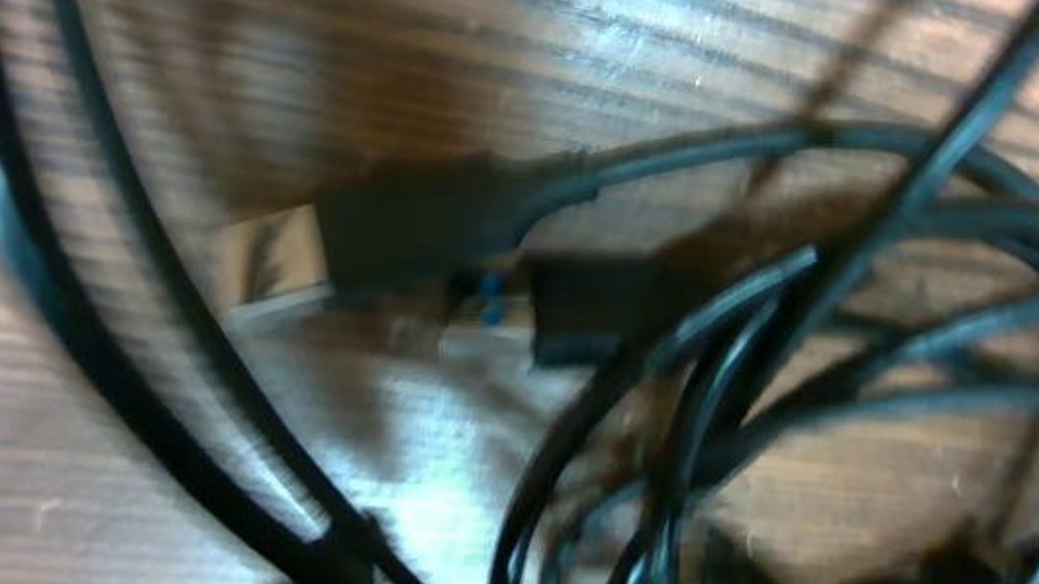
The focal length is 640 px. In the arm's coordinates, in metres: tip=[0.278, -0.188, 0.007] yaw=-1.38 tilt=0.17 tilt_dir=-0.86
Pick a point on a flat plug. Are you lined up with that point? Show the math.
Flat plug: pixel (291, 261)
Where the gripper would land: (529, 501)
Gap right in the picture ≈ -0.031 m
Gap up in the picture ≈ 0.043 m
Picture right, in the arm's axes = (cos(yaw), sin(yaw)) = (cos(-1.38), sin(-1.38)) = (0.190, -0.982)
Picture up, in the arm's axes = (-sin(yaw), cos(yaw)) = (0.982, 0.190)
Move = gap right · picture right + gap up · picture up = -0.031 · (0.190, -0.982) + 0.043 · (0.982, 0.190) = (0.036, 0.039) m
New position = tip + move = (0.278, -0.188) + (0.036, 0.039) = (0.314, -0.149) m
Length of the move = √(0.036² + 0.039²) = 0.053 m
Lined up (within 0.02 m)? 0.053 ≥ 0.02, so no
